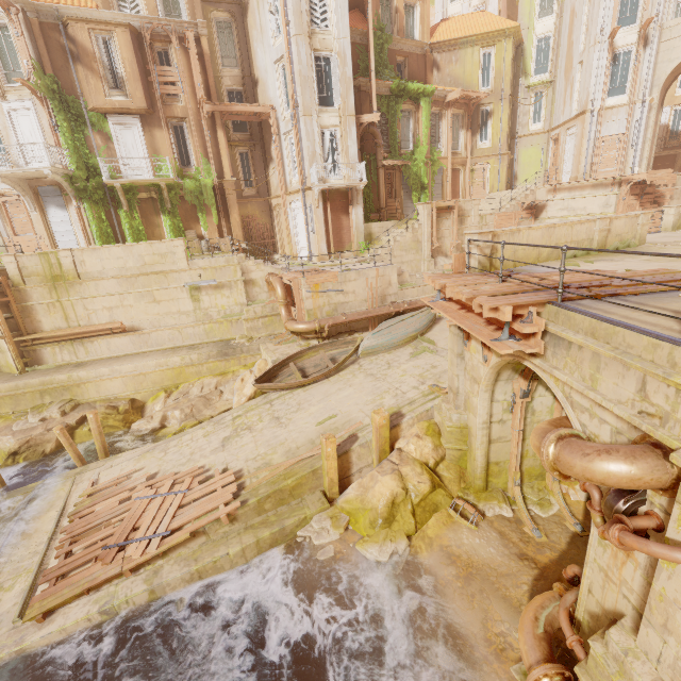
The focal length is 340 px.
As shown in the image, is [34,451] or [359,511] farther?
[34,451]

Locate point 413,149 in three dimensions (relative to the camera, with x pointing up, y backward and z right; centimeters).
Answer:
(1465, -2611, 559)

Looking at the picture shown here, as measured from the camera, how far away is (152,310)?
18.3 meters

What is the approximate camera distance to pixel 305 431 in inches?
484

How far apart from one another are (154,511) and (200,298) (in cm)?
1152

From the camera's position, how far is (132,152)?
20.4 metres

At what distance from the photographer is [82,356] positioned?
17922 millimetres

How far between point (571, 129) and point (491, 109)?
20.6 ft

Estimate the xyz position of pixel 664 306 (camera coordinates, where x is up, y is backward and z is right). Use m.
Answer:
(0.53, -5.36, 5.10)

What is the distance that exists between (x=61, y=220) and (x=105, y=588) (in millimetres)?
20775

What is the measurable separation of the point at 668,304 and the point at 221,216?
930 inches

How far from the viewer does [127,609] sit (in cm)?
832

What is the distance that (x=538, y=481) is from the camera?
33.5 feet

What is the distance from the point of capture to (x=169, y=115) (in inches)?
816

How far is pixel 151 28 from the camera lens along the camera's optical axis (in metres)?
19.2

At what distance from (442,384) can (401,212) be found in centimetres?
1849

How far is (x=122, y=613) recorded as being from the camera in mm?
8305

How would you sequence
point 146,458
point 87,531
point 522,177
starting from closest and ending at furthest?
point 87,531 < point 146,458 < point 522,177

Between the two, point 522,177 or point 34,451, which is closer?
point 34,451

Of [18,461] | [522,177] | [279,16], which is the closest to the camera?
[18,461]

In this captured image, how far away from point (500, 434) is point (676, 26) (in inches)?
1188

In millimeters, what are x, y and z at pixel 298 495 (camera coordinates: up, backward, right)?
(-4778, -10508, -1297)

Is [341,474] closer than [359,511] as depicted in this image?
No
